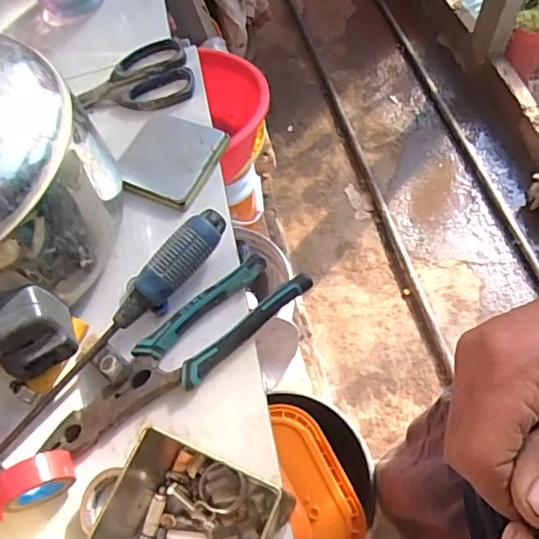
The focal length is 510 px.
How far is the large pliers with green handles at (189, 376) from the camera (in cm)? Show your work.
Opposite edges: (76, 457), (301, 274)
Physical span ≈ 21.2 cm
Apparent span = √((301 − 76)² + (457 − 274)²) = 290 px
Depth = focal length × physical span / apparent span = 510 × 21.2 / 290 = 37.3 cm
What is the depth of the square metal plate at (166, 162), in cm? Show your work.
Opposite edges: (192, 121), (146, 197)
Physical span ≈ 7.9 cm
Apparent span = √((192 − 146)² + (197 − 121)²) = 89 px
Depth = focal length × physical span / apparent span = 510 × 7.9 / 89 = 45.3 cm
